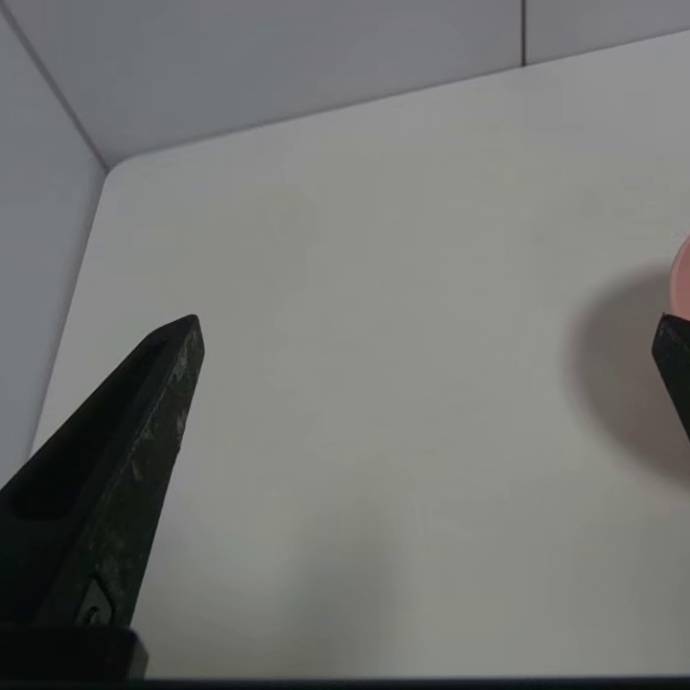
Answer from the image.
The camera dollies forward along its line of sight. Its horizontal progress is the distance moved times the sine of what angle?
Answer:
around 40°
